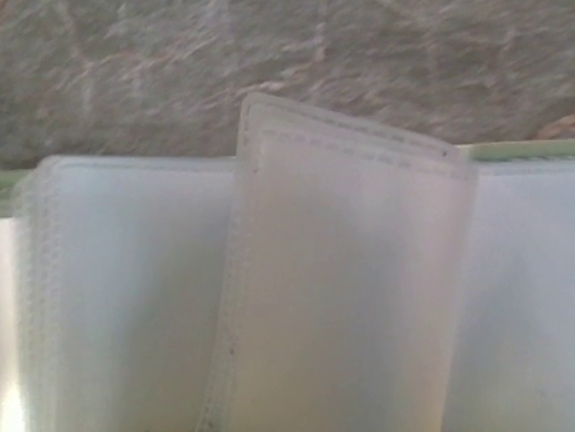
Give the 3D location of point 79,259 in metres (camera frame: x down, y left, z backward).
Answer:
(0.008, 0.037, -0.097)

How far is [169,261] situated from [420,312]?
0.04 m

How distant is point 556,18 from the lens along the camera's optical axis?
93 mm

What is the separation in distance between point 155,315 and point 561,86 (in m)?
0.08

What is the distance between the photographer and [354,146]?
0.09 meters

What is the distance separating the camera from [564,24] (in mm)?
93

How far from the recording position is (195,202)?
0.10 meters

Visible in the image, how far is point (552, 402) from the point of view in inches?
3.47

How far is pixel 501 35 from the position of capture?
3.71 inches

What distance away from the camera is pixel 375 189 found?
87 millimetres

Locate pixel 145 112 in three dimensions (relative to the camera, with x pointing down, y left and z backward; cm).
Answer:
(-1.8, 2.6, -10.1)

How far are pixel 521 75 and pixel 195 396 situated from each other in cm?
7.9

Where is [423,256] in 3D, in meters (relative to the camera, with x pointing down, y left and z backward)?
(0.007, -0.022, -0.086)

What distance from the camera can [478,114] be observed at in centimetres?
9.4

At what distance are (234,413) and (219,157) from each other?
0.04 metres

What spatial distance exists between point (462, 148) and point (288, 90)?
0.03 m

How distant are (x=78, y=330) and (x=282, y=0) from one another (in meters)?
0.07

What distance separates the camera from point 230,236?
0.302 feet
